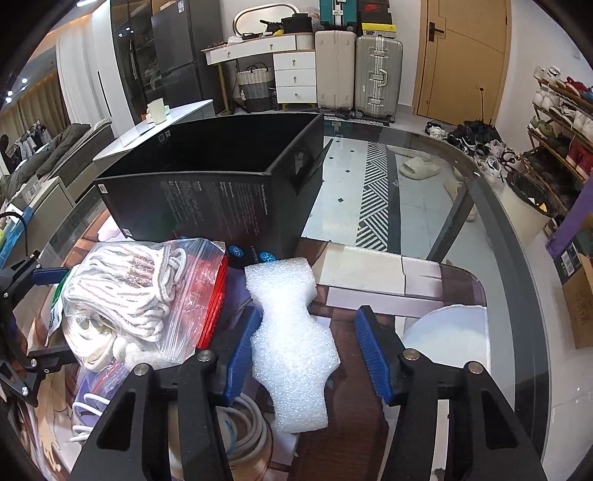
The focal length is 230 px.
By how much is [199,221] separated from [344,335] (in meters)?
0.106

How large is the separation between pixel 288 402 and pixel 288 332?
3.2 centimetres

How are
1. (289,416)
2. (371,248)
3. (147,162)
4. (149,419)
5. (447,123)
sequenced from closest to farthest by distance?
1. (149,419)
2. (289,416)
3. (147,162)
4. (371,248)
5. (447,123)

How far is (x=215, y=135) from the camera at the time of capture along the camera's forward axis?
19.5 cm

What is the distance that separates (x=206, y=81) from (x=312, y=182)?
2.275 metres

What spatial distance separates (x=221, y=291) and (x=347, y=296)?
0.075 m

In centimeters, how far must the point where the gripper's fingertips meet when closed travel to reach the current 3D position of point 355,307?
2.8

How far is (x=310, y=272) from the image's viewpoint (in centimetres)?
12.4

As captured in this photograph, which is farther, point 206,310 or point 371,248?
point 371,248

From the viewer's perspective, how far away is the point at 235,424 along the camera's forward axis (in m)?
0.088

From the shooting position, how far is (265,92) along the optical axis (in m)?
1.590

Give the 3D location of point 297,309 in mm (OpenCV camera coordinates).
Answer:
(-5, 26, 107)

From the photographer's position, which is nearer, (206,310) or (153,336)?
(153,336)

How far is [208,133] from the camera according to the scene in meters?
0.195

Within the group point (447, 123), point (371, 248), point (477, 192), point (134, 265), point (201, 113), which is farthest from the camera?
point (447, 123)

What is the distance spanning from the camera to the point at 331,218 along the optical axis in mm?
807

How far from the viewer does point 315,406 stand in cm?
8.1

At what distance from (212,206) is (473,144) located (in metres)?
1.860

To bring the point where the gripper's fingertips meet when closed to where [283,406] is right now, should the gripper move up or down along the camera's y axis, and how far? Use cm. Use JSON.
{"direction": "down", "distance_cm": 2.6}

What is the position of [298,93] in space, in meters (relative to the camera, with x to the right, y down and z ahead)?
(-0.077, -1.335, 1.514)

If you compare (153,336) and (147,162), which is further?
(147,162)

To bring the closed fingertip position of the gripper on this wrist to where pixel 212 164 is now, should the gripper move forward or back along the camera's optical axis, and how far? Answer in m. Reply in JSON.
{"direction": "forward", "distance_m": 0.094}

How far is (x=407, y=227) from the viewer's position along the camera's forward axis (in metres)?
0.776

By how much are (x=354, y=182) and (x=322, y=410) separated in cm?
96.7

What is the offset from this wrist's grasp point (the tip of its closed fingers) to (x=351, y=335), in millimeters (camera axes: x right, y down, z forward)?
(23, 8, -9)

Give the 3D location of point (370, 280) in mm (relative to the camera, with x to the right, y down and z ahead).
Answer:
(41, 16, 142)

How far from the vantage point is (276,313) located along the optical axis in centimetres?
10.5
